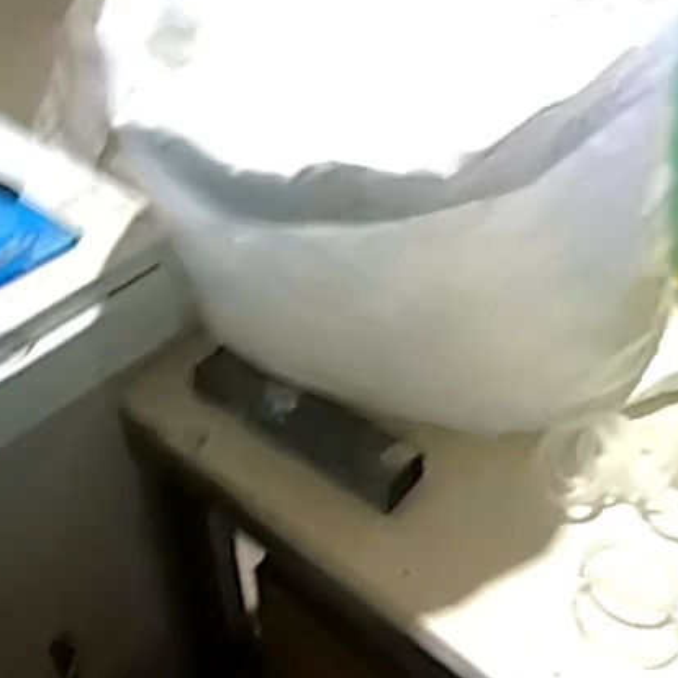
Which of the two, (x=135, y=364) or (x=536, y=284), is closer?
(x=536, y=284)

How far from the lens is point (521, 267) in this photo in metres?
0.582

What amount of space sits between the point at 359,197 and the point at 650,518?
34.5cm

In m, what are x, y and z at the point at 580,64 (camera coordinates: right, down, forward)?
(0.122, -0.140, 0.493)

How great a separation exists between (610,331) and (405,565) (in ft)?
0.694

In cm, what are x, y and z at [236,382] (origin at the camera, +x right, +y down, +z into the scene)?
(-8.1, 3.4, 75.3)

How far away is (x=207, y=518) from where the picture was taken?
2.986ft

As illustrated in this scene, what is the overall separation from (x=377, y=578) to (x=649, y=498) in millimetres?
199

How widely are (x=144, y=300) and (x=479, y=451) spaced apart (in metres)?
0.283

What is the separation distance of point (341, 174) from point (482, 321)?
7.42 inches

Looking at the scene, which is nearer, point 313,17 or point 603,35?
point 603,35

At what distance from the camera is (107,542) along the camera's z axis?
86.1 cm

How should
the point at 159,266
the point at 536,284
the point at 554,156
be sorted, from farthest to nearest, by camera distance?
the point at 159,266, the point at 536,284, the point at 554,156

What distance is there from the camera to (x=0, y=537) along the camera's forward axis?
77.9 centimetres

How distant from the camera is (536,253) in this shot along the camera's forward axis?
57.5 centimetres

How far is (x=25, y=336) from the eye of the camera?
696mm

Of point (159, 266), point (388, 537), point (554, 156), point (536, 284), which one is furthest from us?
point (159, 266)

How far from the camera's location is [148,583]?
912mm

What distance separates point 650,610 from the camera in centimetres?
64.2

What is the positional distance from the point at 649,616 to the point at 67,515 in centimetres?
46.3

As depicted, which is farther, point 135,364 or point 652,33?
point 135,364

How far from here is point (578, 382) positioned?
0.708 m

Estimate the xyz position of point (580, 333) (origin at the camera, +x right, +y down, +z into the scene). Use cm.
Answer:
(16.1, -0.5, 66.4)
